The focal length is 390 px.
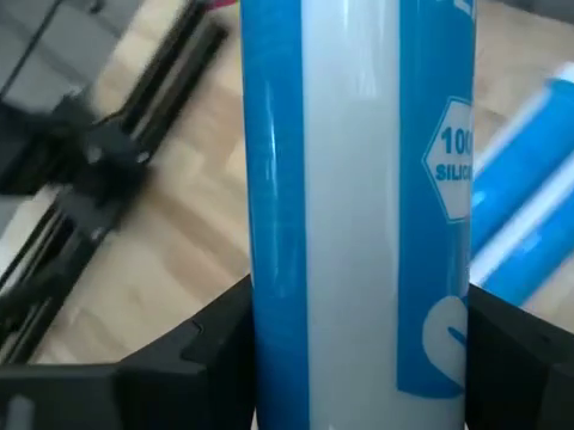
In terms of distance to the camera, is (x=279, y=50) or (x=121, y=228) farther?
(x=121, y=228)

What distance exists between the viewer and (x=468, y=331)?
77 millimetres

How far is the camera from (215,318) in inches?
3.00

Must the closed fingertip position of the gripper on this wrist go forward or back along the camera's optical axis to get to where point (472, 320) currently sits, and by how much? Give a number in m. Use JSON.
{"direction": "back", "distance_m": 0.032}

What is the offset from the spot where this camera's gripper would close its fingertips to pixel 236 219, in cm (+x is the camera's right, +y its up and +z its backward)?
(-7.2, 1.4, -31.4)

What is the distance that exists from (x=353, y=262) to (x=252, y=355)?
0.031 metres

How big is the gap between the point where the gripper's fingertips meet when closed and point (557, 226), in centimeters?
21.3

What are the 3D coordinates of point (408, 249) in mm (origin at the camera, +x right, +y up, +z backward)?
(22, -6, -67)

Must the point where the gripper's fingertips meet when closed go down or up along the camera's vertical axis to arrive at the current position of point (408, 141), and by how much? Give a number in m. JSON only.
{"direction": "up", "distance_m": 0.032}

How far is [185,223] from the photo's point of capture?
45.1cm

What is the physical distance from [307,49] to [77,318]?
525mm

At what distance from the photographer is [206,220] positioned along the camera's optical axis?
1.442 feet

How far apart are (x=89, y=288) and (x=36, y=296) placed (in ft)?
0.186

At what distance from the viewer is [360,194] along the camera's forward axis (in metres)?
0.067

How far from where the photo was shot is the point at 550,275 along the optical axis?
24.8cm

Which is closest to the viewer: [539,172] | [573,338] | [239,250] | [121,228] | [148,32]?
[573,338]

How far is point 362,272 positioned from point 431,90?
0.034 m

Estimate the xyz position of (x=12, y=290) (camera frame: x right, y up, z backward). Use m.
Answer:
(-0.320, -0.089, -0.472)

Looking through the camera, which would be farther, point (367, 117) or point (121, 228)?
point (121, 228)

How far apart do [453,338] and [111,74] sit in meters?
0.610

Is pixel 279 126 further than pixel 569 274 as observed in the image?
No

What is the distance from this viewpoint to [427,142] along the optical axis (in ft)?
0.218

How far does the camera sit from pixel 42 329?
51.0 cm

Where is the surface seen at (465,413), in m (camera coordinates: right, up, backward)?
(0.039, -0.043, -0.081)

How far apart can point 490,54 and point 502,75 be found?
2.5cm

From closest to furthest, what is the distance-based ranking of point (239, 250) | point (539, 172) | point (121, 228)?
point (539, 172), point (239, 250), point (121, 228)

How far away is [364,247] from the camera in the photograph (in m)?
0.068
